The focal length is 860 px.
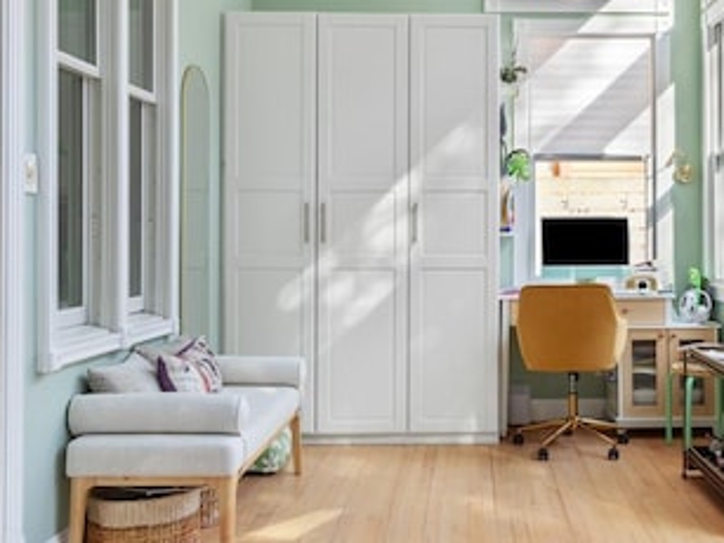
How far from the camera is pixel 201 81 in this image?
180 inches

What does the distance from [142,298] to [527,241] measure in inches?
94.7

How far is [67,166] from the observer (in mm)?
3329

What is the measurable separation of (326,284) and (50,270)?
2044 millimetres

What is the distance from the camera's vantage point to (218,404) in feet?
10.0

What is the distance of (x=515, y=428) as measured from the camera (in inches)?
199

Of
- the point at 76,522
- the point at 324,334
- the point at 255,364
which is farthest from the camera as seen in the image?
the point at 324,334

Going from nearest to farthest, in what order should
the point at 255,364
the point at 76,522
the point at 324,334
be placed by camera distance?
the point at 76,522 < the point at 255,364 < the point at 324,334

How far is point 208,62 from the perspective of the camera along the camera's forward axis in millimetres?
4688

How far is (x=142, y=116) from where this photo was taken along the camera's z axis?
398 centimetres

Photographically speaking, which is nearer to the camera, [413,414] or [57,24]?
[57,24]

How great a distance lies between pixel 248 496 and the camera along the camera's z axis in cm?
400

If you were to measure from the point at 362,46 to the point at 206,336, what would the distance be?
5.86ft

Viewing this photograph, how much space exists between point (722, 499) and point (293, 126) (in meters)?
2.93

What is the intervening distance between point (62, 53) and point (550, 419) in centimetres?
344

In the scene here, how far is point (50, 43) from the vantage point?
9.73 feet

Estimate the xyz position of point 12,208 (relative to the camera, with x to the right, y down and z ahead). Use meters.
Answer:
(-1.03, -0.19, 2.76)

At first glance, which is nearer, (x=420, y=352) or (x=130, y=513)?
(x=130, y=513)

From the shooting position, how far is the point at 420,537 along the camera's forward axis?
336 centimetres

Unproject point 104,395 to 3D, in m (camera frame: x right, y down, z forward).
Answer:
(-0.88, 0.43, 3.18)

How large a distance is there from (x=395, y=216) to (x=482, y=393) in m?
1.10

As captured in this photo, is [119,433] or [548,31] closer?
[119,433]

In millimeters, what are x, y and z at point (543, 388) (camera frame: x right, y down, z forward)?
(1131, 725, 5276)
